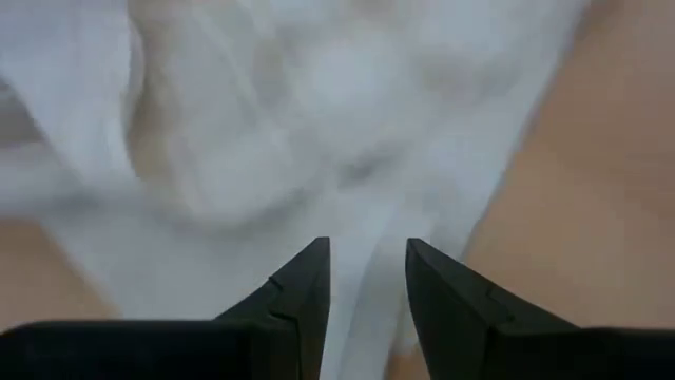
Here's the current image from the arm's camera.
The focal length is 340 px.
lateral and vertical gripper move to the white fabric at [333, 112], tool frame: 0.013 m left, 0.032 m up.
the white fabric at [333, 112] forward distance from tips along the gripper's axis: 0.083 m.
